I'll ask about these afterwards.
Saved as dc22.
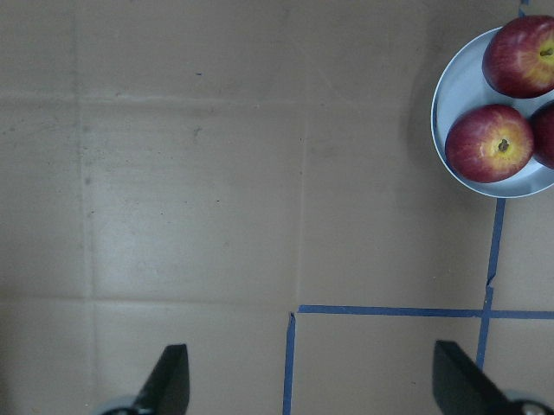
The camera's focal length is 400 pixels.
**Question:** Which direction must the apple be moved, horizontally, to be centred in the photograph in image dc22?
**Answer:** left

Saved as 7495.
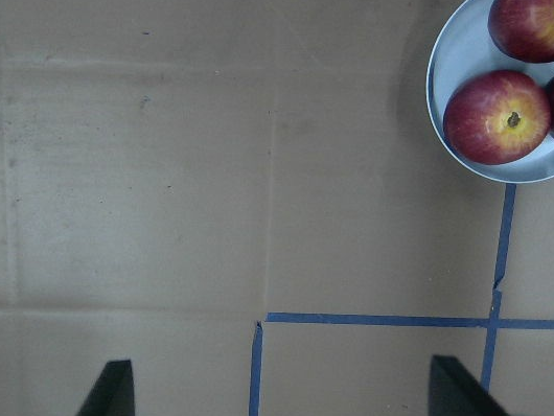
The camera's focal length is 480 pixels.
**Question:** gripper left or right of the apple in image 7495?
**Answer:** left

